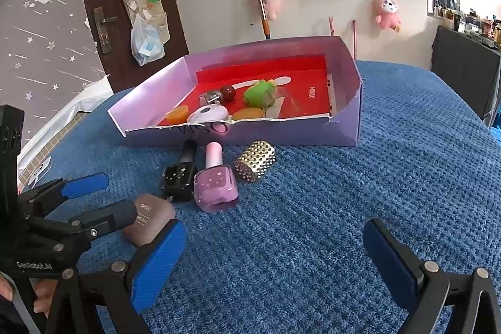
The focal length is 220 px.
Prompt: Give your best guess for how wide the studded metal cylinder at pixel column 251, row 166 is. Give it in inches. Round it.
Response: 1 inch.

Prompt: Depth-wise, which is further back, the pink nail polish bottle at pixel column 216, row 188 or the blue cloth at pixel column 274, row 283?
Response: The pink nail polish bottle.

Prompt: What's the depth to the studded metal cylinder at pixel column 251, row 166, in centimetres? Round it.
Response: 17 centimetres.

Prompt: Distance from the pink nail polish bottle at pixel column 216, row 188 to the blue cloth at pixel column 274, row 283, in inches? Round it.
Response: 3 inches.

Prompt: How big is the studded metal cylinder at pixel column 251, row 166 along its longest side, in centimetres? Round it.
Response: 4 centimetres.

